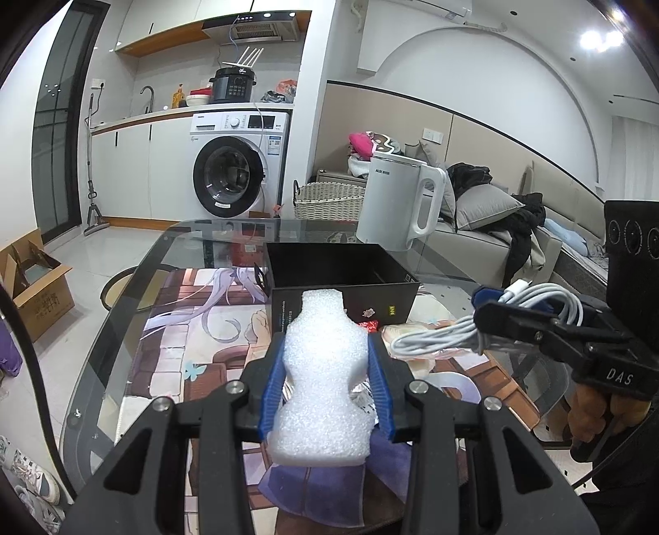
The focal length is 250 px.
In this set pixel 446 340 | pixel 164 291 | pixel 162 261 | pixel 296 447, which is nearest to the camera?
pixel 296 447

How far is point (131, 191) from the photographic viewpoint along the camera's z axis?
145.1 cm

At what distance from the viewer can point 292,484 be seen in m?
0.139

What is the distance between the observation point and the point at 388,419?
70 mm

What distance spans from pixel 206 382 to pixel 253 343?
0.240 ft

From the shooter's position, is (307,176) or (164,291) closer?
(164,291)

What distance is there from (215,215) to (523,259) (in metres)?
1.947

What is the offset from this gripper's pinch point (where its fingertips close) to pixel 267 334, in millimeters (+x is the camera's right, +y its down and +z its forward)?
(-71, 37, 154)

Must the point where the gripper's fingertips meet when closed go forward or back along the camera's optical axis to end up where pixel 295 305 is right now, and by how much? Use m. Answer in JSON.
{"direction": "forward", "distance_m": 0.124}

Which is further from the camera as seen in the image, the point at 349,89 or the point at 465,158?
the point at 465,158

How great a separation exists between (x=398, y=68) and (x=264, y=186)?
1.470 meters

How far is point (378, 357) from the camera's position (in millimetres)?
98

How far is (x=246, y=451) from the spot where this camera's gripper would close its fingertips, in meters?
0.127

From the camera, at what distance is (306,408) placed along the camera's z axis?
0.086m

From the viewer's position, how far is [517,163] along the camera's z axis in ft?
5.605

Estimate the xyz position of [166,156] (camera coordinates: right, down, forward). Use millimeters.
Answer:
(-1110, -802, 1337)

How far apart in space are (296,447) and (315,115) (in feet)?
5.090

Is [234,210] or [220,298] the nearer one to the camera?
[220,298]

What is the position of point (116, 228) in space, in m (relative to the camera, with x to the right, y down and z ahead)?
(-1.802, -0.387, 1.567)

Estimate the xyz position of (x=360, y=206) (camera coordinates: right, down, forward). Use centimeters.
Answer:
(16.5, -34.2, 125.1)

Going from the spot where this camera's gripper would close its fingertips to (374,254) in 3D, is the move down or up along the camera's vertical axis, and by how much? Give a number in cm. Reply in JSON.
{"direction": "up", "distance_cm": 6.5}

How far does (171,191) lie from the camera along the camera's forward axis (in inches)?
57.52

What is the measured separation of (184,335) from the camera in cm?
25.6

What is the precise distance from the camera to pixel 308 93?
3.805 feet

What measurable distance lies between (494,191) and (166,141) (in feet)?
7.238

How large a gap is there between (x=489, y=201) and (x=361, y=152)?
0.881m

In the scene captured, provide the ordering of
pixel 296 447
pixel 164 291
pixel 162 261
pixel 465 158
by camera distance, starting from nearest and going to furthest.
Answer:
pixel 296 447 < pixel 164 291 < pixel 162 261 < pixel 465 158
